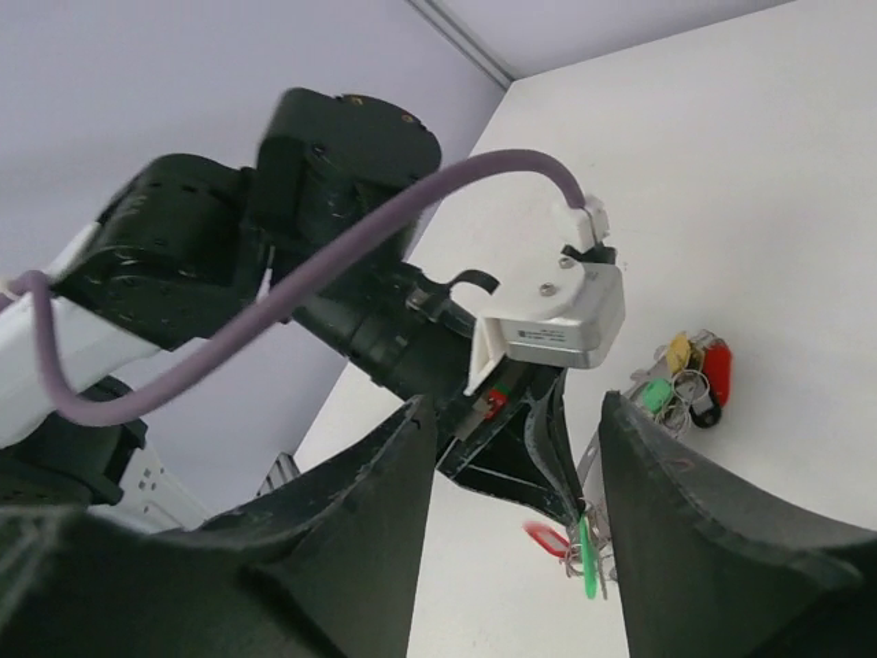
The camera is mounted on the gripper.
[request] How big is the sideways gap from the hand to the green tag located at (585, 557), and which way?
[reply] Right: 0.037m
[request] How far is the green tag located at (585, 557) from where the picture was taken?
[reply] 0.340m
